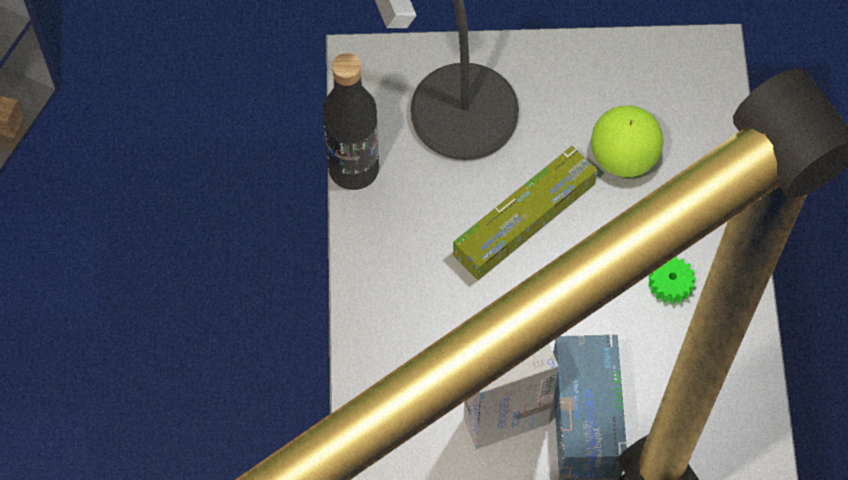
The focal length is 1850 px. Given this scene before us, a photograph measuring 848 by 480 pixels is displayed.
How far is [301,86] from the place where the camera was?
10.039 feet

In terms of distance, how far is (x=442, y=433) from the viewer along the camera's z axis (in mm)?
2028

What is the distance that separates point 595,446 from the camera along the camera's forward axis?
76.66 inches

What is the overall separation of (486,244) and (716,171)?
0.854 m

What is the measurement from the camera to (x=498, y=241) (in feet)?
6.847

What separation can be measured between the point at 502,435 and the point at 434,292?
0.633ft

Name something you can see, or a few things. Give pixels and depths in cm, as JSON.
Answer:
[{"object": "box", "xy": [524, 212], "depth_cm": 210.3}]

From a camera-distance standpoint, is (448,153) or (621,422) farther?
(448,153)

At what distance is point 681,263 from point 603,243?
86.0 cm

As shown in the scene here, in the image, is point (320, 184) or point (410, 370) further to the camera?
point (320, 184)

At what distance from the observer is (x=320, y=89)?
305.7 cm

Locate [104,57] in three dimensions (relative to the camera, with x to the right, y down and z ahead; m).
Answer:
(-0.532, -0.304, 3.084)

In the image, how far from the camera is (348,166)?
2105 mm

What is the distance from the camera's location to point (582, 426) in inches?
77.04

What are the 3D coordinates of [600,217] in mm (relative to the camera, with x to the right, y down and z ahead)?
(204, -26, 2143)

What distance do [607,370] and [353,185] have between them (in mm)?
381

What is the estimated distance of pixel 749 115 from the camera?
1.245 metres

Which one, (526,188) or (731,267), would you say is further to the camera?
(526,188)
